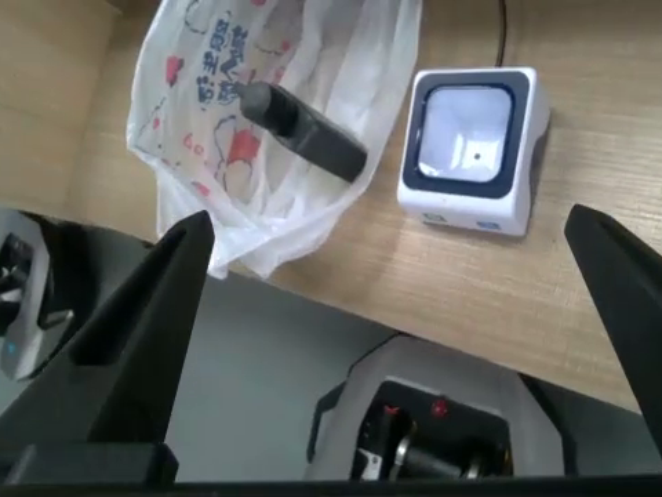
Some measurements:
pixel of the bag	<228, 164>
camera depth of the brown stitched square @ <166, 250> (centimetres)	can't see any brown stitched square
